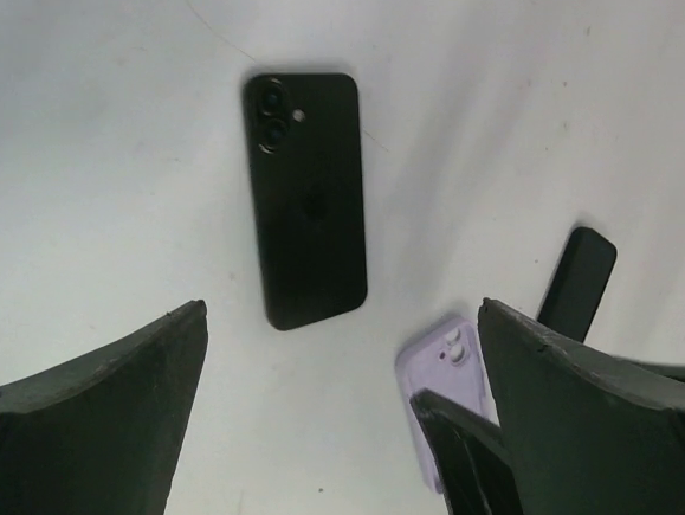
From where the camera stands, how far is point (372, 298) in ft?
1.049

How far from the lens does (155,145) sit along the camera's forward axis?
0.227 metres

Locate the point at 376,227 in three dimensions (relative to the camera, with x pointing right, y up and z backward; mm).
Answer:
(23, 20, -308)

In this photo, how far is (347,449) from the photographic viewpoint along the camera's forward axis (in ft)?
1.105

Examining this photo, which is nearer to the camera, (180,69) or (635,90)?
(180,69)

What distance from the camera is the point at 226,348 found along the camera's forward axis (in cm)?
27.1

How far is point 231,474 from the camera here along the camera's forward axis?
289 millimetres

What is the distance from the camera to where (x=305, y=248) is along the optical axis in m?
0.276

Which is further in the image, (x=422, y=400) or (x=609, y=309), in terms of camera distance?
(x=609, y=309)

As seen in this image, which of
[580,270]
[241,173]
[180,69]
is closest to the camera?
[180,69]

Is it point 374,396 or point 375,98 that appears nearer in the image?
point 375,98

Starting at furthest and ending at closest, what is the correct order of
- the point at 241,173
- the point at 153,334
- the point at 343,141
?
the point at 343,141 > the point at 241,173 > the point at 153,334

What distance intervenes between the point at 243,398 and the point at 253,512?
84mm

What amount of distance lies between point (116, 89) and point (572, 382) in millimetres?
220

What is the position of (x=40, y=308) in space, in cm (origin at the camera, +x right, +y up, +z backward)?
(-14.1, -2.4, -21.6)

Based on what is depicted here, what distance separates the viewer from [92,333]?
0.230 meters

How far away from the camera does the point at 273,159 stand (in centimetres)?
25.3

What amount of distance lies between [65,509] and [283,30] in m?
0.238

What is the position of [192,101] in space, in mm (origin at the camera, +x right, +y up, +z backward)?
(-76, 79, -232)

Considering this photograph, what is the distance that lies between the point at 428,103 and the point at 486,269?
5.66 inches

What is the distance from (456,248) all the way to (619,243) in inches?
9.41

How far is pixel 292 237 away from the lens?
27.0cm

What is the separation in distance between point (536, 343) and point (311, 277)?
189 millimetres
